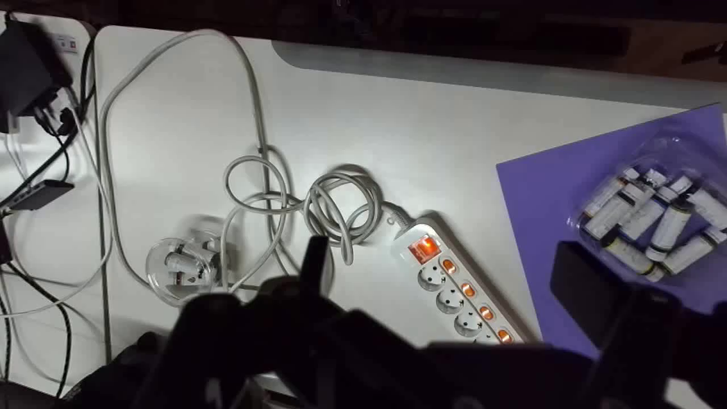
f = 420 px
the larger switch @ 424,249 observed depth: 587 millimeters.
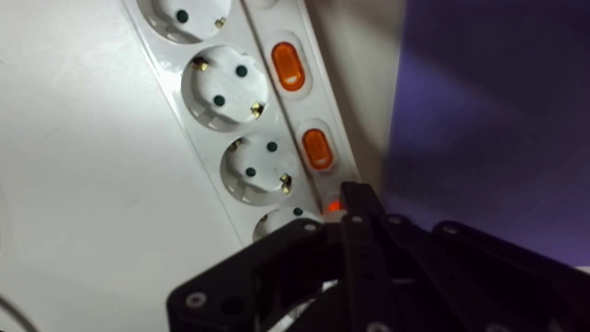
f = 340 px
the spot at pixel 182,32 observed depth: 161 millimeters.
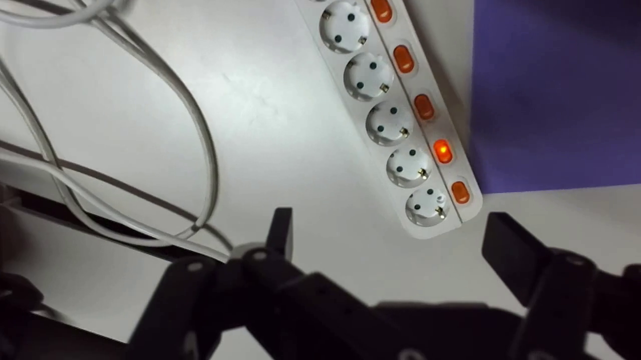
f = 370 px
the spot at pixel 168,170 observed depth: 380 millimeters.
